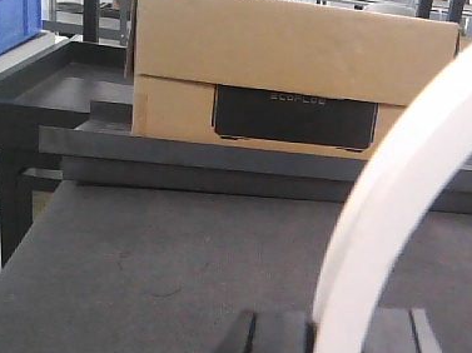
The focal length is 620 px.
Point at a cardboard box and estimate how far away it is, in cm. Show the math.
Pixel: (254, 71)
Edge pixels: (281, 149), (298, 2)
Apparent size = √((298 - 281)² + (149 - 2)²) = 148 px
Actual size ≈ 21.0 cm
Distance = focal length · actual size / apparent size = 620 · 21.0 / 148 = 88.0 cm
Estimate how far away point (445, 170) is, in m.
0.088
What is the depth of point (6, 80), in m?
1.313
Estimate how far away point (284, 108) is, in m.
0.894
